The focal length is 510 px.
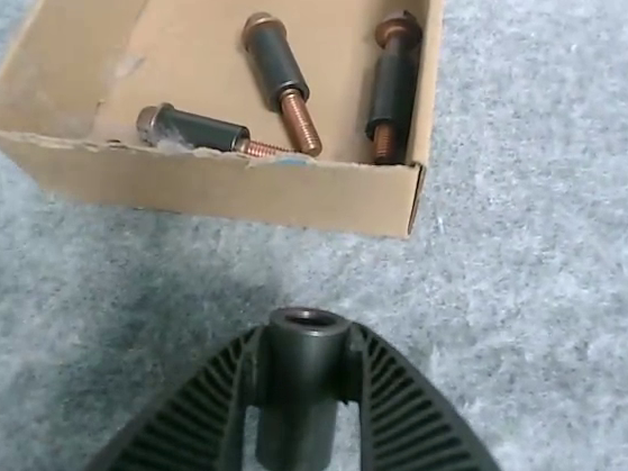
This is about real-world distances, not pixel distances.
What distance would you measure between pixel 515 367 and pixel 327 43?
16.8cm

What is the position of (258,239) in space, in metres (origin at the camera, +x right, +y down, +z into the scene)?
(-0.022, 0.002, 0.202)

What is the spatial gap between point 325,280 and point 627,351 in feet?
0.352

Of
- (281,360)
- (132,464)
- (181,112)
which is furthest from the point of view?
(181,112)

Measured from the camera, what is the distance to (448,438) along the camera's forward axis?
0.088m

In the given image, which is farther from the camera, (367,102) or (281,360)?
(367,102)

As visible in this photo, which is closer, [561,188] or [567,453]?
[567,453]

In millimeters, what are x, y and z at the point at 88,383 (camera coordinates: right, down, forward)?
(-80, 53, 183)

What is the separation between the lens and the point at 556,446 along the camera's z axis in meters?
0.158

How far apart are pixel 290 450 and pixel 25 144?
137mm

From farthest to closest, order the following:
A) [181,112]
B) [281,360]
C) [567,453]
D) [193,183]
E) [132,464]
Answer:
1. [181,112]
2. [193,183]
3. [567,453]
4. [281,360]
5. [132,464]

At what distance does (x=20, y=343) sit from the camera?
0.193 m

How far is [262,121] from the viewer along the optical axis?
0.228m

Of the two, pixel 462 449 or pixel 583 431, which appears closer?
pixel 462 449

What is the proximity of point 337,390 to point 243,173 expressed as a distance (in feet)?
0.265

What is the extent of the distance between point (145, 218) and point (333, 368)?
4.87 inches

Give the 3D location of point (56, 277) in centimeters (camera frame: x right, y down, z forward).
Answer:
(-10.1, 1.6, 20.4)

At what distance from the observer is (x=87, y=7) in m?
0.212

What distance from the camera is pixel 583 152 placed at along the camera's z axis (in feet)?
0.679

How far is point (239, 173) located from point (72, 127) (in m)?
0.087

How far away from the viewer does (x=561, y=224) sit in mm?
193

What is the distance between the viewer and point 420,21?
0.807 ft

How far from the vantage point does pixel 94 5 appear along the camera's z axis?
0.216 metres
